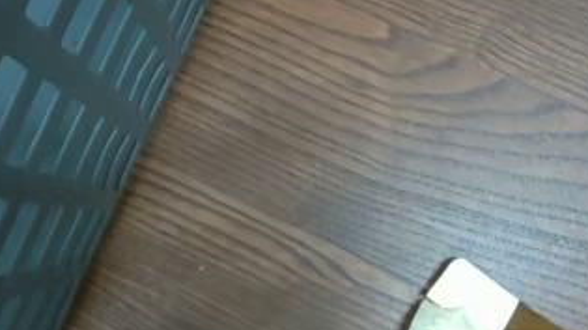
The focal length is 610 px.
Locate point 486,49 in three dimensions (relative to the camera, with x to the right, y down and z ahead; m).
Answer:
(0.104, -0.062, 0.338)

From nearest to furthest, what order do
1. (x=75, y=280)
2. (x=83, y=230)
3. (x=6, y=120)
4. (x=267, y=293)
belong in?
(x=6, y=120) < (x=83, y=230) < (x=75, y=280) < (x=267, y=293)

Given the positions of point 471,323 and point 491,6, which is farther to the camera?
point 491,6

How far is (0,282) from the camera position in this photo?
8.33 inches

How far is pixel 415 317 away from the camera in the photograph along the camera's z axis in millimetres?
309

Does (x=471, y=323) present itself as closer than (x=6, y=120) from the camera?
No

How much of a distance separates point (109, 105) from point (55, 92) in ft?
0.163

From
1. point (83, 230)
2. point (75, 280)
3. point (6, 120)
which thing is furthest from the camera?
point (75, 280)

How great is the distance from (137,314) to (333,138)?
0.144 metres

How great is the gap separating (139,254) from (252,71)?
119mm

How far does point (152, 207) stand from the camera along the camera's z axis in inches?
13.16

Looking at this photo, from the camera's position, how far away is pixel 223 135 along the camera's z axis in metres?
0.338

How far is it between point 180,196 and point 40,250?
107mm

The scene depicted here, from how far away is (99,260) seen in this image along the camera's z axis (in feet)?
1.089

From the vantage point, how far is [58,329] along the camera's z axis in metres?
0.312

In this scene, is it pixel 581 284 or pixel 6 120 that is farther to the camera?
pixel 581 284

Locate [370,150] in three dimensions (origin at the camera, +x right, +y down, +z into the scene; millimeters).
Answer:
(41, -7, 333)

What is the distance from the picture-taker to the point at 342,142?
33.4 cm

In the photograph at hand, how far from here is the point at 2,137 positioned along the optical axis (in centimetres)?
17.2

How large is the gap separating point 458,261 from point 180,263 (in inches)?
5.91

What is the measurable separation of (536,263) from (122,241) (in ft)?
0.738

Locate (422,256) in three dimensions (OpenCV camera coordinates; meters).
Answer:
(0.069, 0.050, 0.323)

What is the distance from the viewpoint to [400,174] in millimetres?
330
